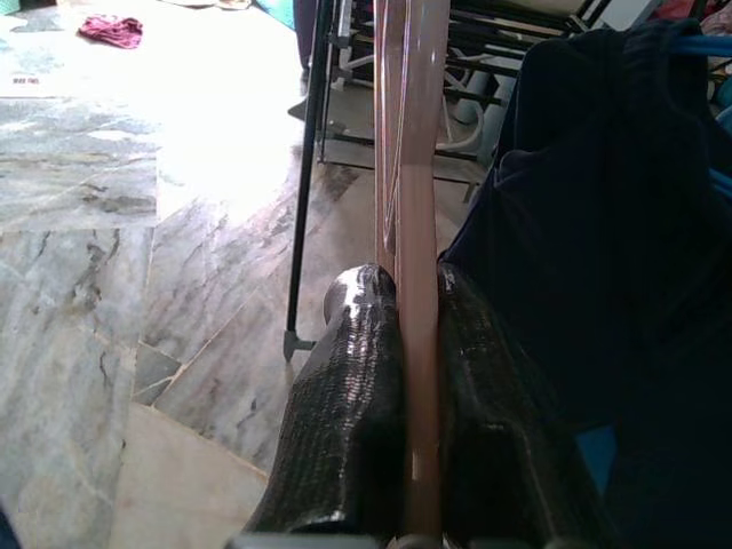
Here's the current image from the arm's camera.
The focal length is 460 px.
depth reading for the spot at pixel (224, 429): 0.76 meters
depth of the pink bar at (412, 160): 0.08 meters
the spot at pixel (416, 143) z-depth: 0.08 meters
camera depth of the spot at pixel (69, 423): 0.73 meters
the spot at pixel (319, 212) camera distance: 1.15 meters
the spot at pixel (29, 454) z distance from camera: 0.69 meters
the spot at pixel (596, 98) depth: 0.25 meters
